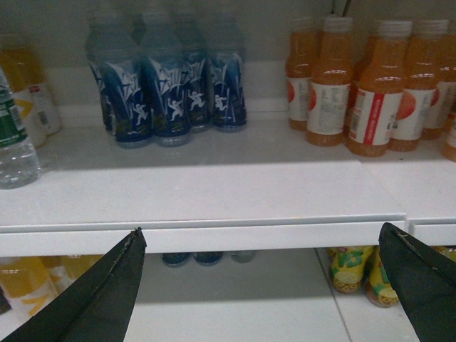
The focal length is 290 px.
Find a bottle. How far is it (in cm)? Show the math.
Pixel: (333, 70)
Opposite edges: (325, 145), (337, 17)
Size in pixels = √((337 - 325)² + (145 - 17)²) = 129 px
Real size ≈ 19.2 cm
Distance from the camera = focal length × real size / size in pixels = 290 × 19.2 / 129 = 43.2 cm
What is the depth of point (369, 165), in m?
0.442
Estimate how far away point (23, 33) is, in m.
0.518
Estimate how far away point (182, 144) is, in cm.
50.6
